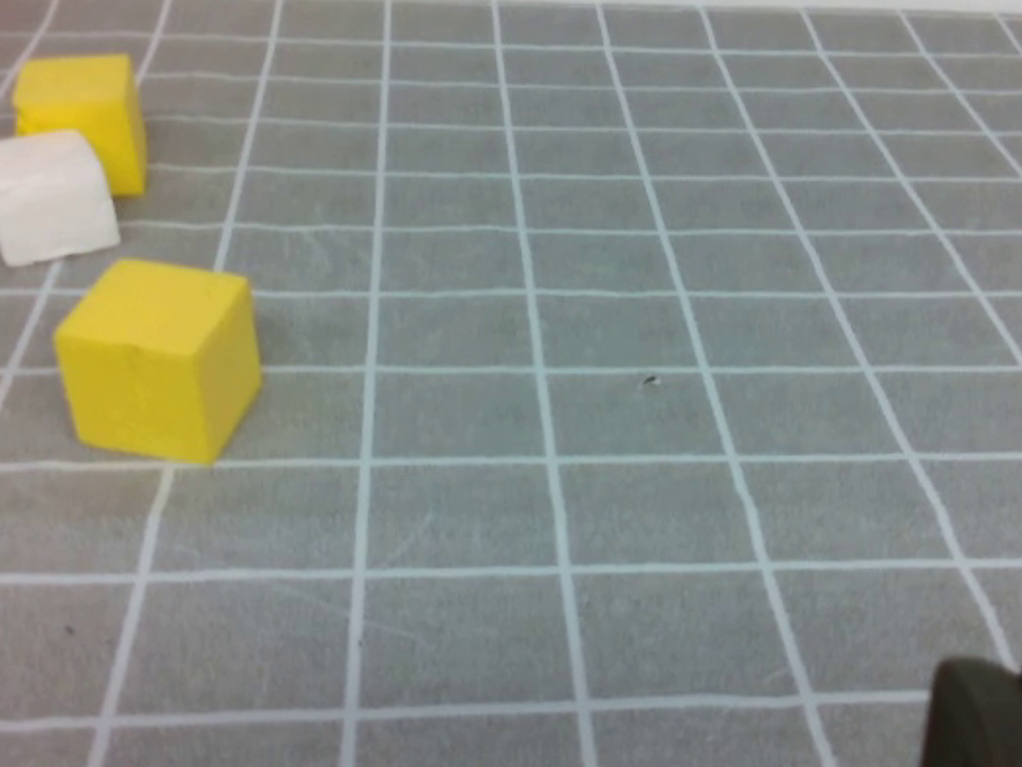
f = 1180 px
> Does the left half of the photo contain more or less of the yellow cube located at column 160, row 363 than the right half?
more
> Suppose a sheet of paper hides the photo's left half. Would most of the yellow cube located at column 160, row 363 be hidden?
yes
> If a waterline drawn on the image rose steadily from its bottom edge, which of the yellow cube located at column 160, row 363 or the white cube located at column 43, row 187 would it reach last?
the white cube
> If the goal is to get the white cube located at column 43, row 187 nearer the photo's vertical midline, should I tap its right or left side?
left
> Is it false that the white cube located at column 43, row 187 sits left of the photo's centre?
no
